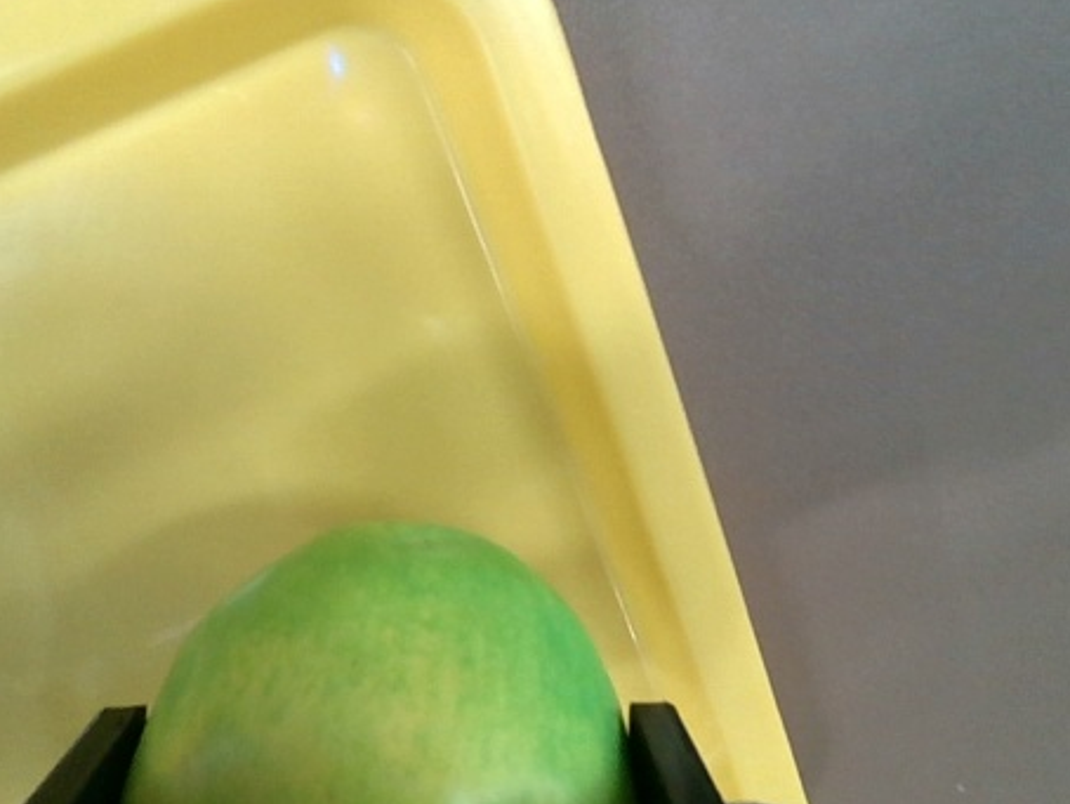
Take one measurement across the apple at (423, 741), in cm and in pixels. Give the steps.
Physical size ≈ 7.1 cm
Edges: (140, 741), (623, 741)
Apparent size = 623 - 140 = 483 px
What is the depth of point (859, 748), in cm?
25.4
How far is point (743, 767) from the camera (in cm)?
21.2
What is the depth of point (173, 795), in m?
0.122
